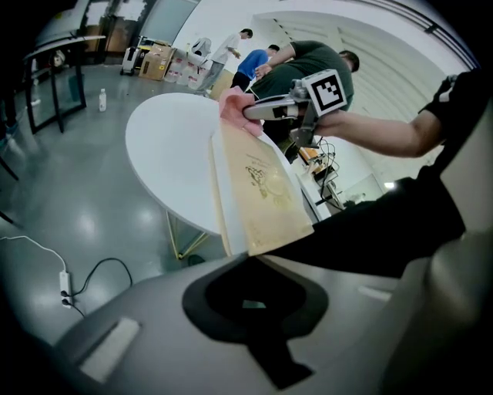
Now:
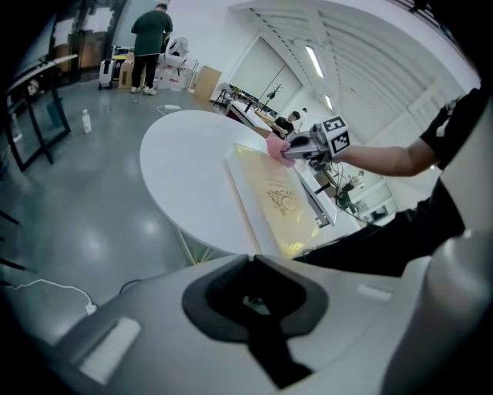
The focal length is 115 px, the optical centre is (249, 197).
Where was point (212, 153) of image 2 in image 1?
[202, 129]
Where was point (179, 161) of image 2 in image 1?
[166, 128]
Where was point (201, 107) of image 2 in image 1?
hidden
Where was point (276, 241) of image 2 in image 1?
[240, 215]
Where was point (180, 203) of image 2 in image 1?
[150, 158]
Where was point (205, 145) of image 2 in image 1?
[198, 123]
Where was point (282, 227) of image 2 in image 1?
[254, 205]
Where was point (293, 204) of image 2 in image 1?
[277, 189]
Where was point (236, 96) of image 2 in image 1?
hidden
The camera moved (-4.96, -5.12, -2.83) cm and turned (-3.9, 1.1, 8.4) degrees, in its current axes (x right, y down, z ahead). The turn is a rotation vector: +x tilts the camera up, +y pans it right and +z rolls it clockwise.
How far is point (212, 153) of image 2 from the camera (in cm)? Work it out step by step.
Same point in image 1: (202, 129)
Lens distortion: too large to triangulate
Estimated depth ≈ 25.1 cm
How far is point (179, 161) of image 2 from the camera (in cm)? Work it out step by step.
Same point in image 1: (166, 128)
Lens distortion: too large to triangulate
Estimated depth ≈ 18.7 cm
